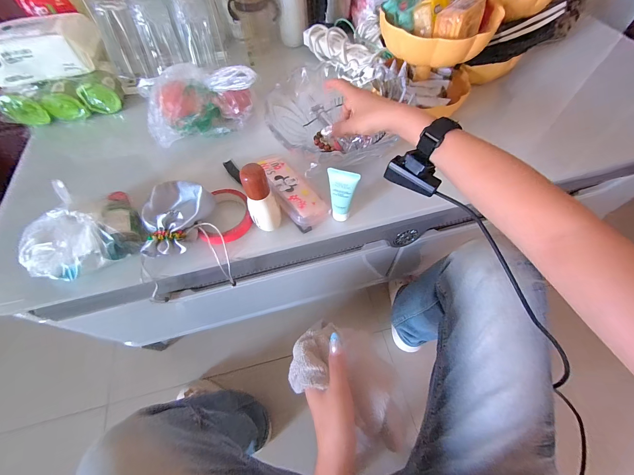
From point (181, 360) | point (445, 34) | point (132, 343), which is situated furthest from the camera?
point (181, 360)

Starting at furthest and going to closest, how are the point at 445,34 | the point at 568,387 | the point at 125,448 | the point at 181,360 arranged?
1. the point at 181,360
2. the point at 568,387
3. the point at 445,34
4. the point at 125,448

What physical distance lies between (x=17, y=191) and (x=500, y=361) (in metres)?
0.86

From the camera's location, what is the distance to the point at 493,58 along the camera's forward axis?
529 millimetres

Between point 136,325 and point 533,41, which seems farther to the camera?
point 136,325

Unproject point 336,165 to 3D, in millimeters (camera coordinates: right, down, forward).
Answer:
(32, -118, 439)

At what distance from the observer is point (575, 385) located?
0.56 meters

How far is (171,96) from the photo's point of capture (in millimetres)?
491

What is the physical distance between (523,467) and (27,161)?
961 mm

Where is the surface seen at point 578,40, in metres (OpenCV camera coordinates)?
(0.719, -0.542, 0.737)

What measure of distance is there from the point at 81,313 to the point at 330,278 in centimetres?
65.3

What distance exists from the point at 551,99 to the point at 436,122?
87.1 cm

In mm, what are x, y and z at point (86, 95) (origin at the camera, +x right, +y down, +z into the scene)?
(-462, -284, 537)

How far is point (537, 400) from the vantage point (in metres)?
0.33

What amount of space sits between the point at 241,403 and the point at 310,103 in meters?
0.65

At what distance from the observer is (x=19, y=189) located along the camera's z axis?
51.3cm

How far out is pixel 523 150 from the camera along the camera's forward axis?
3.370 feet

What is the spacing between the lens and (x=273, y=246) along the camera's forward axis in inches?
17.39

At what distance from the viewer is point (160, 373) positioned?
86.9cm

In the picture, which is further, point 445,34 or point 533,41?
point 533,41

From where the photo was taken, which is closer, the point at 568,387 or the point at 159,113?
the point at 159,113

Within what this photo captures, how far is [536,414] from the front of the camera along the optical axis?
0.33m

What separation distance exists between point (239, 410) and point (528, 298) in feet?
1.93
